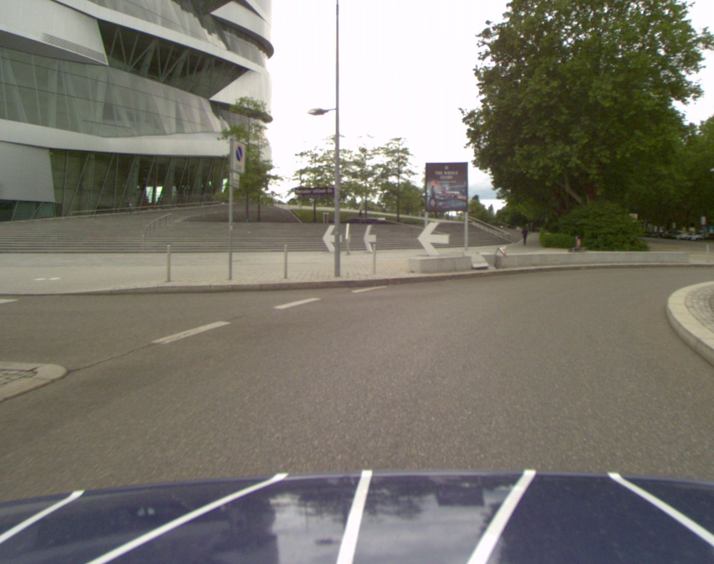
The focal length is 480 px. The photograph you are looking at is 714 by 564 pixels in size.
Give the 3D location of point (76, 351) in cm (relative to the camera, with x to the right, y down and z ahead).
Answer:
(-384, 93, 689)

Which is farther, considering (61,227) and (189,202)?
(189,202)

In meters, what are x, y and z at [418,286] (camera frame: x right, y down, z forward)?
(1.90, 0.10, 14.60)

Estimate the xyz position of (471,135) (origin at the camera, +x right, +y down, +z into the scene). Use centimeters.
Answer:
(999, -1259, 4000)

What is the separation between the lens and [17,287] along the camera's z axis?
511 inches

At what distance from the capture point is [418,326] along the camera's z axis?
28.2 feet

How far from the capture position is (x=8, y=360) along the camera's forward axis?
645cm

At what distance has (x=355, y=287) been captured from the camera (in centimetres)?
1320

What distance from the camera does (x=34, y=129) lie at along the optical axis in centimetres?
4805

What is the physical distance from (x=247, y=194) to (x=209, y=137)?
26017 millimetres

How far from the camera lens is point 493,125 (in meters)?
36.6

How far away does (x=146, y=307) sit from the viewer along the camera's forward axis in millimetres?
10277

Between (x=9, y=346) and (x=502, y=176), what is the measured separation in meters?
42.5

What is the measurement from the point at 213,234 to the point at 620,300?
32.3m

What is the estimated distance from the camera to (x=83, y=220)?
4646cm

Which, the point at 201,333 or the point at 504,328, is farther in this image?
the point at 504,328

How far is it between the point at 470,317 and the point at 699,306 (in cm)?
475

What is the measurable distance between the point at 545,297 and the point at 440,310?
3882mm

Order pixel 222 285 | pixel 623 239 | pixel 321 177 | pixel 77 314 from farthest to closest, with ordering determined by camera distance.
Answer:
pixel 321 177 → pixel 623 239 → pixel 222 285 → pixel 77 314

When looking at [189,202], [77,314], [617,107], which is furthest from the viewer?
[189,202]

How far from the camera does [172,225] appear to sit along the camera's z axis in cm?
4325

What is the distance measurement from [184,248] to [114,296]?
831 inches
